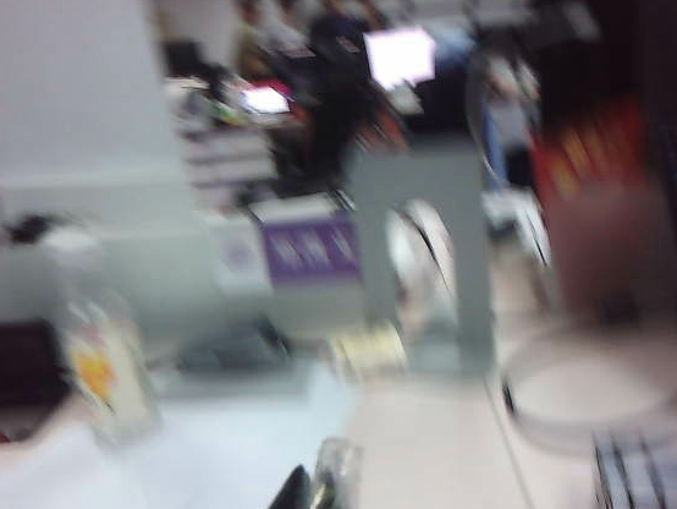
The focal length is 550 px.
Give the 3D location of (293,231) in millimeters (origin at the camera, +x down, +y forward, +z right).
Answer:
(-26, 639, -51)

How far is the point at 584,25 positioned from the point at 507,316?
394 millimetres

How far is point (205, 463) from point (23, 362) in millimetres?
283

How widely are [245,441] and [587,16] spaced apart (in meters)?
0.66

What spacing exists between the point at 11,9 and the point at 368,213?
531mm

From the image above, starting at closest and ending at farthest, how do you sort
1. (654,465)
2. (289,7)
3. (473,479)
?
1. (654,465)
2. (473,479)
3. (289,7)

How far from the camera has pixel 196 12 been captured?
15.429 feet

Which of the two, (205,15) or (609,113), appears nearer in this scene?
(609,113)

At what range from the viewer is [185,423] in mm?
597

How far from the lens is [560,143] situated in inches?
27.54

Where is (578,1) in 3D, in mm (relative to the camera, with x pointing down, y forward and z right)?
(-328, 715, 312)

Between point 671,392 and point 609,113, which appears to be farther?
point 609,113

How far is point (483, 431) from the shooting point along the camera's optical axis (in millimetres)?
528

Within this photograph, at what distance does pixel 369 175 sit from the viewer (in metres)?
0.59

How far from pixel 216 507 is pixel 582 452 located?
1.053ft

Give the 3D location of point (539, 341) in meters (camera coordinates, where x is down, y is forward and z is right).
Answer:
(0.107, 0.674, 0.247)

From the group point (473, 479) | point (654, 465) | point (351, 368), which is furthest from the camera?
point (351, 368)

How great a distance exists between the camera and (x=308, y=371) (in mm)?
665

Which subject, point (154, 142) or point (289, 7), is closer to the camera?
point (154, 142)

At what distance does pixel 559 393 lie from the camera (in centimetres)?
57.1

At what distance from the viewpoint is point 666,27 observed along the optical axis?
64.0 centimetres

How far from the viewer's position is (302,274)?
0.66 metres

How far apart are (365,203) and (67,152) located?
441 mm
